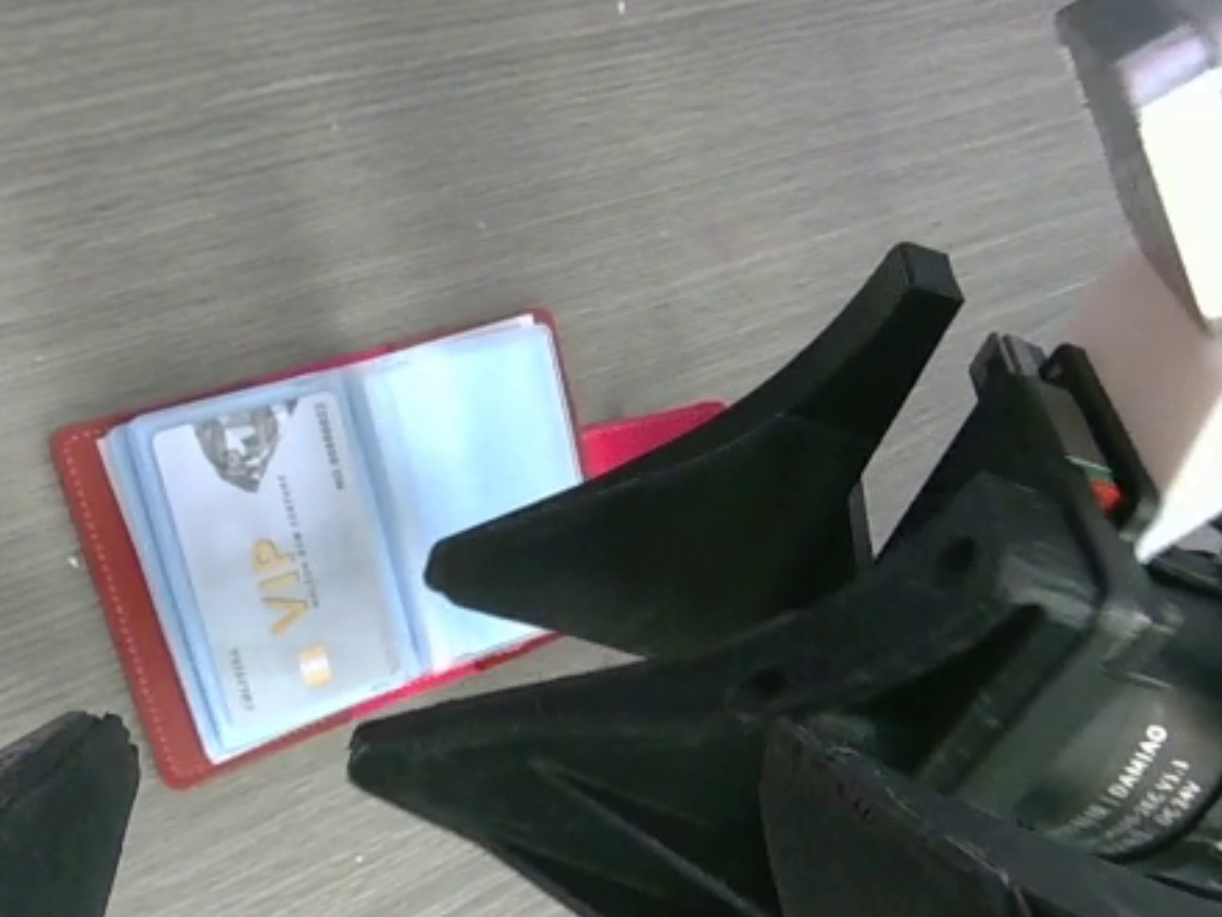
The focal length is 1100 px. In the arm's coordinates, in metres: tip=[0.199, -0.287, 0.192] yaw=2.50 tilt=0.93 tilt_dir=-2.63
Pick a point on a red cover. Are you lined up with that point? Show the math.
Red cover: pixel (109, 546)
Where the gripper would land if lowered vertically: (159, 653)
Offset right in the picture ≈ -0.011 m
Offset up in the picture ≈ 0.030 m
Picture right, in the arm's axes = (cos(yaw), sin(yaw)) = (cos(2.50), sin(2.50)) = (-0.801, 0.598)
Picture up, in the arm's axes = (-sin(yaw), cos(yaw)) = (-0.598, -0.801)
Move = offset right × picture right + offset up × picture up = -0.011 × (-0.801, 0.598) + 0.030 × (-0.598, -0.801) = (-0.009, -0.031) m
Target = tip + move = (0.199, -0.287) + (-0.009, -0.031) = (0.190, -0.318) m
Length of the move = √((-0.009)² + (-0.031)²) = 0.032 m
Lined up (within 0.02 m)? 0.032 ≥ 0.02, so no
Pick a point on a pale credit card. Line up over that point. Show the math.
Pale credit card: pixel (281, 540)
Where the gripper would land if lowered vertically: (159, 653)
Offset right in the picture ≈ 0.033 m
Offset up in the picture ≈ 0.031 m
Picture right, in the arm's axes = (cos(yaw), sin(yaw)) = (cos(2.50), sin(2.50)) = (-0.801, 0.598)
Picture up, in the arm's axes = (-sin(yaw), cos(yaw)) = (-0.598, -0.801)
Move = offset right × picture right + offset up × picture up = 0.033 × (-0.801, 0.598) + 0.031 × (-0.598, -0.801) = (-0.045, -0.005) m
Target = tip + move = (0.199, -0.287) + (-0.045, -0.005) = (0.154, -0.292) m
Length of the move = √((-0.045)² + (-0.005)²) = 0.045 m
Lined up before the move (within 0.02 m)? 0.045 ≥ 0.02, so no
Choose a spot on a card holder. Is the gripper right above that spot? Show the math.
Card holder: pixel (454, 462)
Where the gripper would land if lowered vertically: (159, 653)
Offset right in the picture ≈ 0.088 m
Offset up in the picture ≈ 0.054 m
Picture right, in the arm's axes = (cos(yaw), sin(yaw)) = (cos(2.50), sin(2.50)) = (-0.801, 0.598)
Picture up, in the arm's axes = (-sin(yaw), cos(yaw)) = (-0.598, -0.801)
Move = offset right × picture right + offset up × picture up = 0.088 × (-0.801, 0.598) + 0.054 × (-0.598, -0.801) = (-0.103, 0.009) m
Target = tip + move = (0.199, -0.287) + (-0.103, 0.009) = (0.096, -0.278) m
Length of the move = √((-0.103)² + 0.009²) = 0.103 m
Lined up (within 0.02 m)? 0.103 ≥ 0.02, so no
